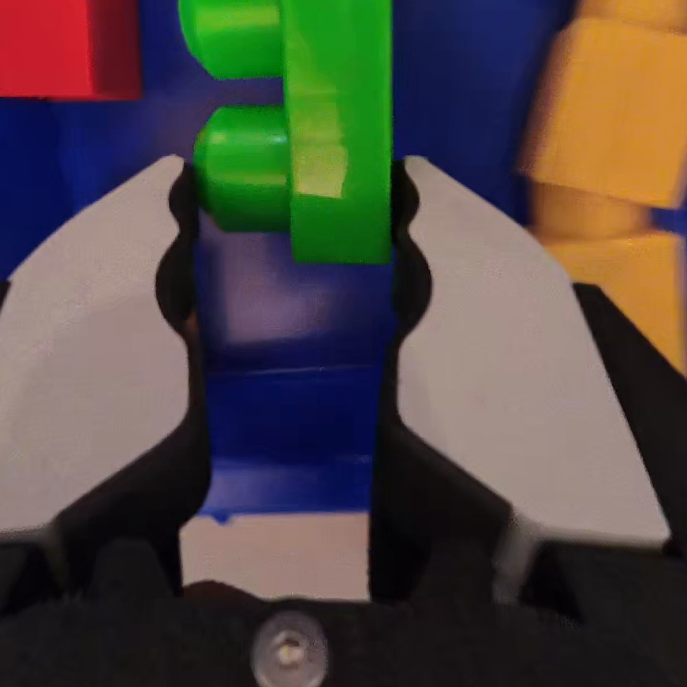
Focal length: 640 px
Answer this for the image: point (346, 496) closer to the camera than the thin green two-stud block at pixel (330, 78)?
No
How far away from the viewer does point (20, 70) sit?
14.9 cm
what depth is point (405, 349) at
8.4 cm
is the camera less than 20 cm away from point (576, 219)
Yes
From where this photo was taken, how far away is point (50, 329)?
8.3 cm
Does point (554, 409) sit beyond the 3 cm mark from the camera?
Yes
